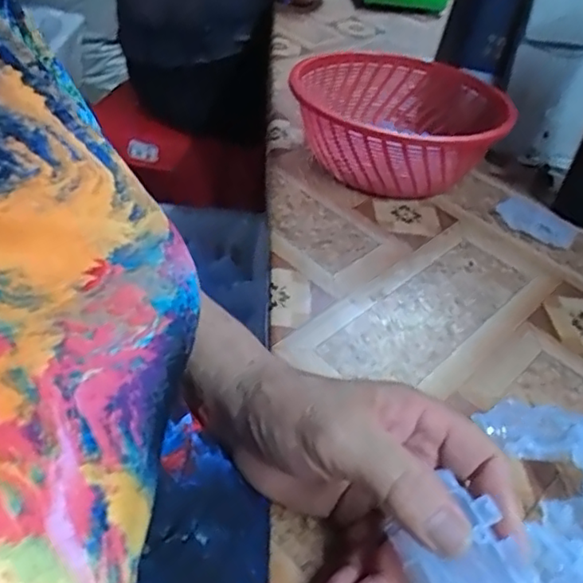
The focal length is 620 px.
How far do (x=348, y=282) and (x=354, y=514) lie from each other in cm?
20.5

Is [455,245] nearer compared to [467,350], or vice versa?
[467,350]

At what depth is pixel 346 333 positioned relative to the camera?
0.424 m

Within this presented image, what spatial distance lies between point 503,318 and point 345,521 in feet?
0.709

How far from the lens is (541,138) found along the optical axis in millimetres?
646

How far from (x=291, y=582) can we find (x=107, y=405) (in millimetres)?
154

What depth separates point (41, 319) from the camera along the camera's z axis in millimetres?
174

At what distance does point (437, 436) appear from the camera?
0.919ft

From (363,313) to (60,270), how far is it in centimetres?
28.8

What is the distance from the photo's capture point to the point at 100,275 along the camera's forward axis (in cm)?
20.0

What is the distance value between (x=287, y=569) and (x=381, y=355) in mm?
160

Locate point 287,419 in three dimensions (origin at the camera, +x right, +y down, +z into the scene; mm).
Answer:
(-2, 55, 267)

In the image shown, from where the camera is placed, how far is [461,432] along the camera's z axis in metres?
0.279

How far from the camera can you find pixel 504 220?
0.577 meters

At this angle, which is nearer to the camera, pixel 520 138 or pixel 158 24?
pixel 520 138

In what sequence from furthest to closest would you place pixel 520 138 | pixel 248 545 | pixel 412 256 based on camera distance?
1. pixel 520 138
2. pixel 412 256
3. pixel 248 545

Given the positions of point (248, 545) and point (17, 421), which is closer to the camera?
point (17, 421)

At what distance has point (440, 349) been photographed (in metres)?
0.428

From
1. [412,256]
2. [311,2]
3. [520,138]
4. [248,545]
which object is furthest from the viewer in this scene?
[311,2]

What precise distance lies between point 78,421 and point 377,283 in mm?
325

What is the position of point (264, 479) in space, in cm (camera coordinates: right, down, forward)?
(-1.3, 9.1, 30.0)

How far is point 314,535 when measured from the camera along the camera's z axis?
0.307 metres

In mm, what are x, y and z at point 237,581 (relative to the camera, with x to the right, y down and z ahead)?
(-23, 124, 264)
